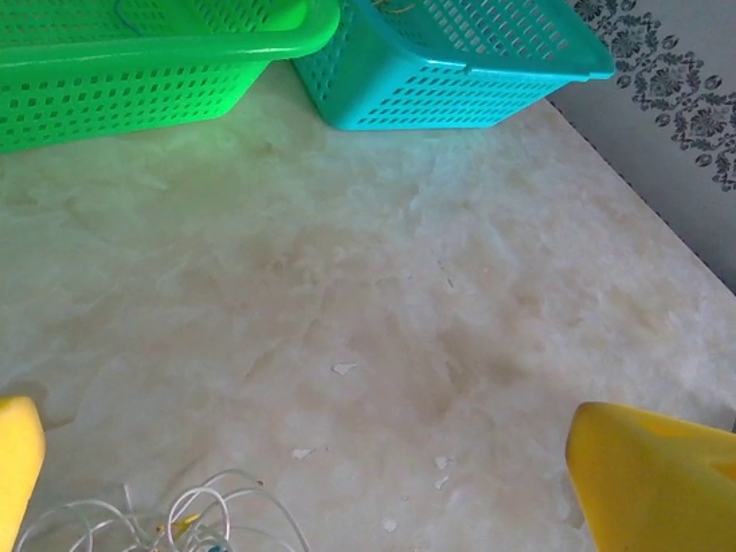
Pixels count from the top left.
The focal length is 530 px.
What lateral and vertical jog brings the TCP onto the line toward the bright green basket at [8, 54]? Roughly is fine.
Left: 10cm and up: 5cm.
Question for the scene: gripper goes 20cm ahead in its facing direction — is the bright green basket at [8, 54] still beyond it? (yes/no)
No.
